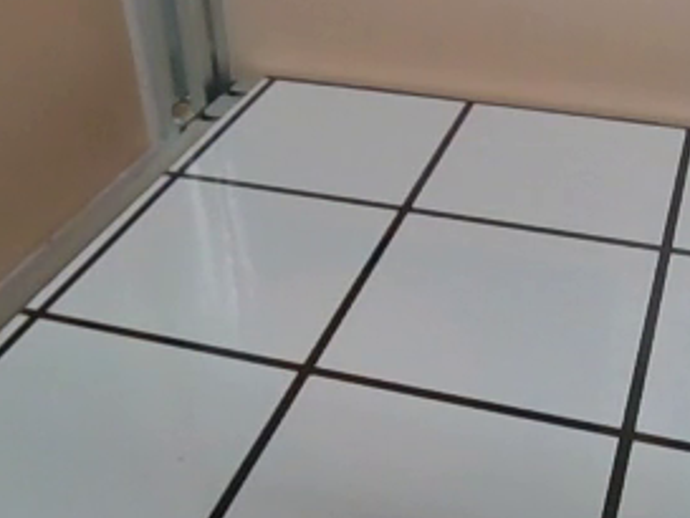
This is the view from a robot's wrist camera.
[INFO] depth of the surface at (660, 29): 45.7 centimeters
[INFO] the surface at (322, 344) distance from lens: 32.5 centimeters
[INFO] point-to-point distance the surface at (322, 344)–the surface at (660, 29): 24.2 centimeters
